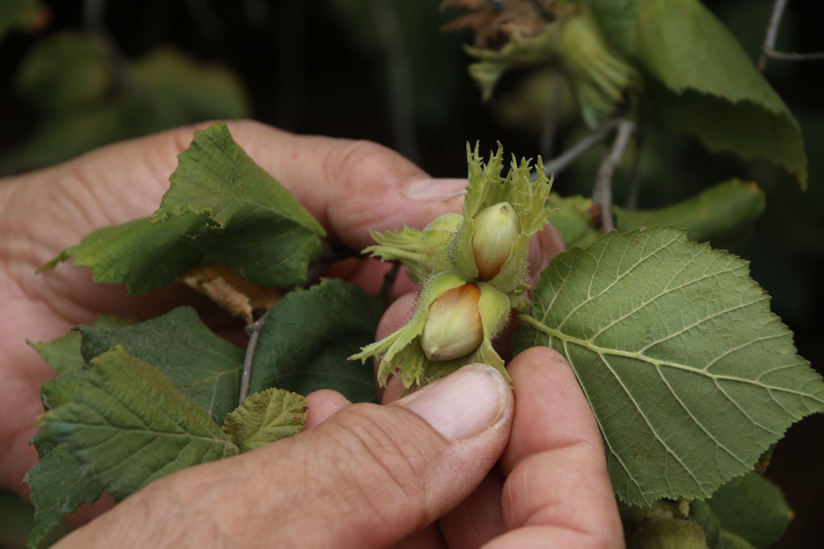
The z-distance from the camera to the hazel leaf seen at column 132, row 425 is 5.5 inches.
